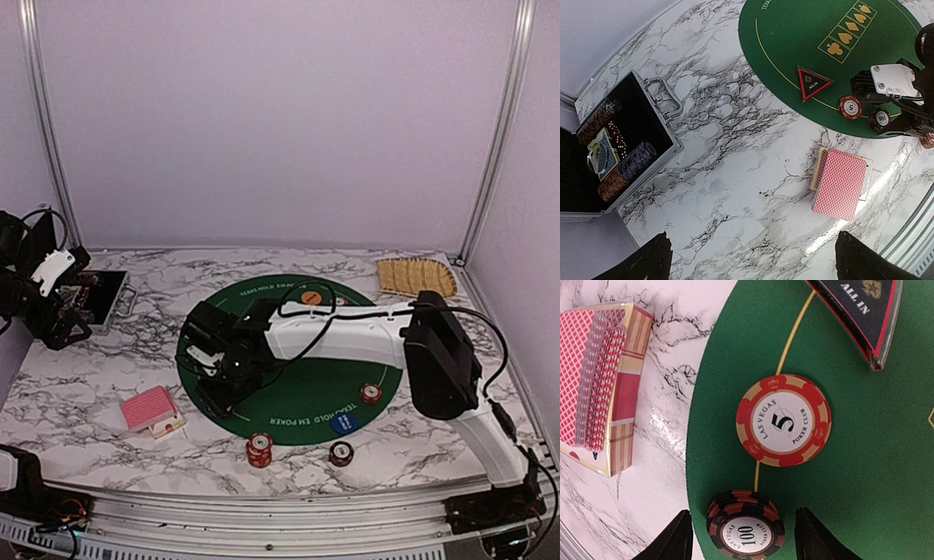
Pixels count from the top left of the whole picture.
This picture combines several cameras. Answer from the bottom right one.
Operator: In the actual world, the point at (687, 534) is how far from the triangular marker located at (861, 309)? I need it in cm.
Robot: Around 14 centimeters.
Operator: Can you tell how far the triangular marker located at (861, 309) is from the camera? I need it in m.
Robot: Around 0.08 meters.
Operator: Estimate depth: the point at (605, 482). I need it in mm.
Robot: Around 112 millimeters.
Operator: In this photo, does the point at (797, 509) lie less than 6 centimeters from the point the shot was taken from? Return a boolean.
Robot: False
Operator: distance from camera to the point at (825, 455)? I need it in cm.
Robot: Around 9 centimeters.
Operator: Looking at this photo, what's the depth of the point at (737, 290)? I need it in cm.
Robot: Around 9 centimeters.
